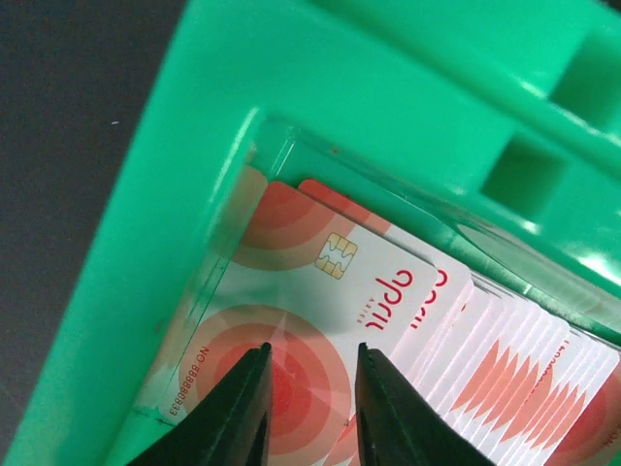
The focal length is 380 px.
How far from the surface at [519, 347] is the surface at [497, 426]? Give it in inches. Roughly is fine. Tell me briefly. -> Between the surface at [497, 426] and the surface at [519, 347], the distance is 1 inch.
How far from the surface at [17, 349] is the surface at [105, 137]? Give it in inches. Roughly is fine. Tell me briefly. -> Between the surface at [105, 137] and the surface at [17, 349], the distance is 3 inches.
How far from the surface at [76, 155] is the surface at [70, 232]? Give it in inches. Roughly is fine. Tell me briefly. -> Between the surface at [70, 232] and the surface at [76, 155], the distance is 1 inch.
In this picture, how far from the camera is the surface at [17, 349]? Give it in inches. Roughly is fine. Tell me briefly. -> The z-distance from the camera to the surface at [17, 349] is 5 inches.
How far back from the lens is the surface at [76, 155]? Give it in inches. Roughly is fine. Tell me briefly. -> The surface at [76, 155] lies at roughly 4 inches from the camera.
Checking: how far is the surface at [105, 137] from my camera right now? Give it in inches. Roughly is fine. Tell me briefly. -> Along the camera's viewing axis, the surface at [105, 137] is 4 inches out.
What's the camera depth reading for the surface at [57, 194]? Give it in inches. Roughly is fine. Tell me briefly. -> From the viewpoint of this photo, the surface at [57, 194] is 4 inches away.
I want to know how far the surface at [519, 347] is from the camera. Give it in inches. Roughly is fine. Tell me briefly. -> In camera coordinates, the surface at [519, 347] has a depth of 4 inches.
